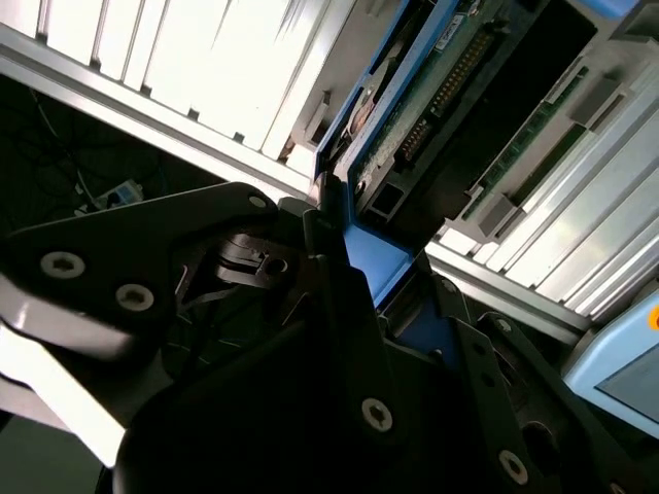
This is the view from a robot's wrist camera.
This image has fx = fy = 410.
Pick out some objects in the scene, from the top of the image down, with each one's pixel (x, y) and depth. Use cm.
- green circuit board: [545, 111]; 29.9 cm
- white power strip: [128, 192]; 126.9 cm
- light blue device: [617, 373]; 42.0 cm

